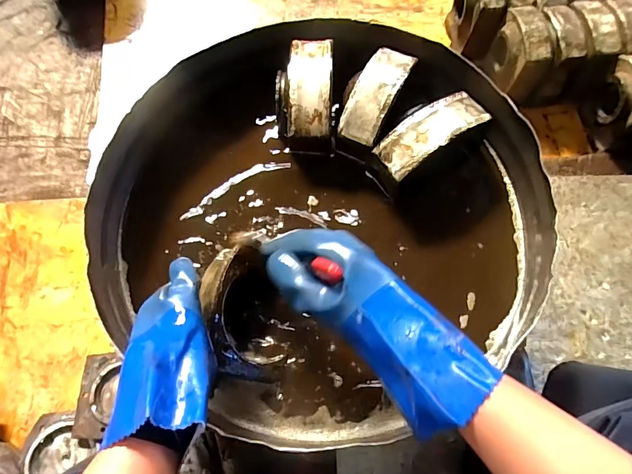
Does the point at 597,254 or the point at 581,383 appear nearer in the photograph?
the point at 581,383

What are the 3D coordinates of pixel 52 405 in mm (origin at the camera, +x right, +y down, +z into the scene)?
(-524, 336, 816)

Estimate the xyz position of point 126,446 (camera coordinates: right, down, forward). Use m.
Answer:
(-0.145, 0.161, 0.314)

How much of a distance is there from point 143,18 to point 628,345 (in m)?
1.460

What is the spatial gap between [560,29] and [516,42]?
3.81 inches

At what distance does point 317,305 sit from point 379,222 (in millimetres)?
253

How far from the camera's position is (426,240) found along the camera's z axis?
577 millimetres

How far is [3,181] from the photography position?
1.016 meters

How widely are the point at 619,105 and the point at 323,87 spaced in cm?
70.1

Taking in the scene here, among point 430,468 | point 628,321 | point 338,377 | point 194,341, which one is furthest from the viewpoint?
point 628,321

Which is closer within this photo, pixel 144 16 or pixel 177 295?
pixel 177 295

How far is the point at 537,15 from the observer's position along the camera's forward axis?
0.936 meters

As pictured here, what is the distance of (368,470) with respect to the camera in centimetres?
72.9

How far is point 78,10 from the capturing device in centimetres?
122.4

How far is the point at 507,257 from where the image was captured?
1.846ft

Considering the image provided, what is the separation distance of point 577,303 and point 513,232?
1.257 feet

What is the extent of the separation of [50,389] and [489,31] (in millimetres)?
1283

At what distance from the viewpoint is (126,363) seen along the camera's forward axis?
0.346 m

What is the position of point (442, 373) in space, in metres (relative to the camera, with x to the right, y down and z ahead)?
(0.096, 0.104, 0.313)

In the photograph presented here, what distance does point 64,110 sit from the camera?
1.087 meters

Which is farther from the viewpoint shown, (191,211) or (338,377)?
(191,211)

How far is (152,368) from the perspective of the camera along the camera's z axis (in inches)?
12.91

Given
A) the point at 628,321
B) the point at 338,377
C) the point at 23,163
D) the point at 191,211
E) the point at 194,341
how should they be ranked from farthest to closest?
the point at 23,163
the point at 628,321
the point at 191,211
the point at 338,377
the point at 194,341
